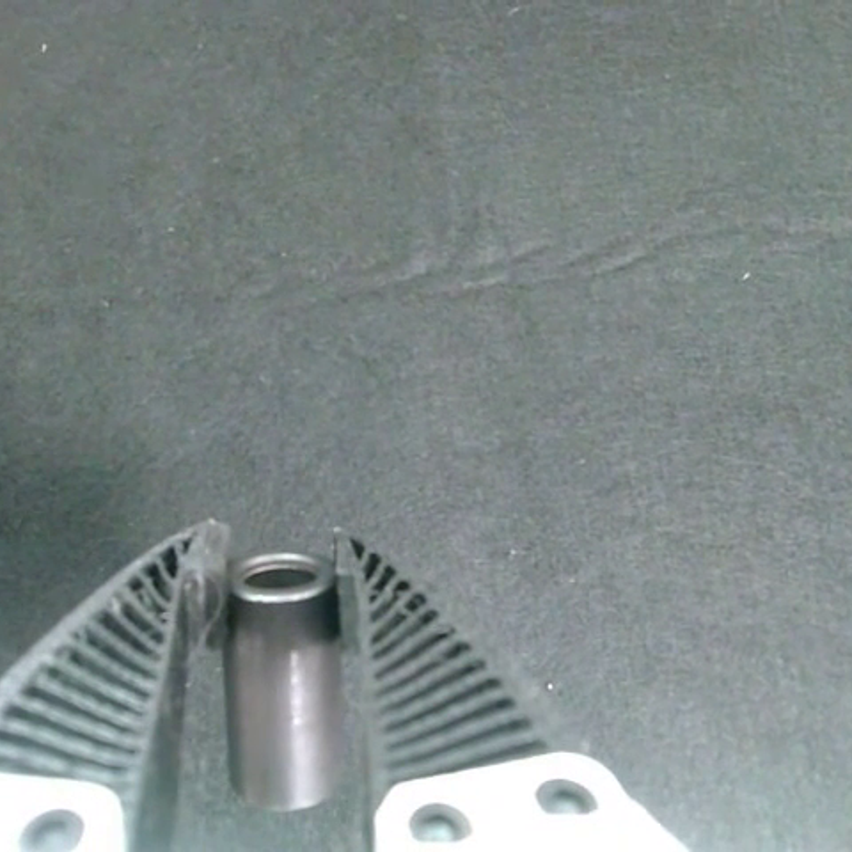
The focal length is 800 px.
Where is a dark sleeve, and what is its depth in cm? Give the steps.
Location: (279, 684)
Opposite edges: (283, 554), (283, 810)
Size in pixels = 810 - 554 = 256 px
True size ≈ 4.0 cm
Distance = focal length × true size / size in pixels = 800 × 4.0 / 256 = 12.5 cm
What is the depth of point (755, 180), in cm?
23.8
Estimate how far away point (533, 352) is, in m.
0.22
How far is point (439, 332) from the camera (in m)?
0.22
